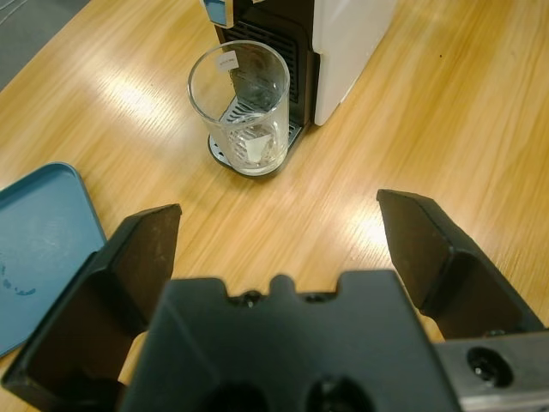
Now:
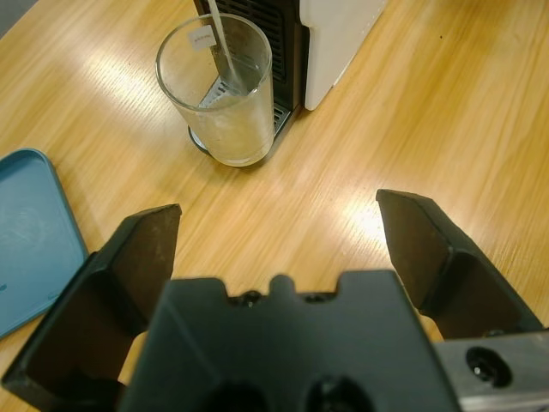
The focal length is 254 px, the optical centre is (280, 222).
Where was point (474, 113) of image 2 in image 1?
[474, 126]
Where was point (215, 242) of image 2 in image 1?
[232, 248]
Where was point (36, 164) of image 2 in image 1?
[65, 176]
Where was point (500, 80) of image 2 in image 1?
[498, 94]
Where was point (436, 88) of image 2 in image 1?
[437, 104]
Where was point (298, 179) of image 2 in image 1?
[309, 189]
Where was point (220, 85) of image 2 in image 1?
[236, 104]
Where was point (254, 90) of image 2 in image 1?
[272, 106]
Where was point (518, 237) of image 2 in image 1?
[520, 242]
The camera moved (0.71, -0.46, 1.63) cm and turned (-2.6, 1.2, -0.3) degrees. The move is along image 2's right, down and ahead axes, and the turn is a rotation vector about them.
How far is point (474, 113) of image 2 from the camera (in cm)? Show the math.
In image 1: (474, 126)
Lens distortion: small
With the camera's turn undone = (474, 126) rotated by (2.6, -1.2, 0.3) degrees = (470, 115)
Disparity in x = 470 - 474 = -4 px, too small to triangulate
Depth by eye ≈ 26.1 cm
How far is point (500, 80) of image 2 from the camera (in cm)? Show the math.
In image 1: (498, 94)
Lens distortion: too large to triangulate
Depth by eye ≈ 26.9 cm
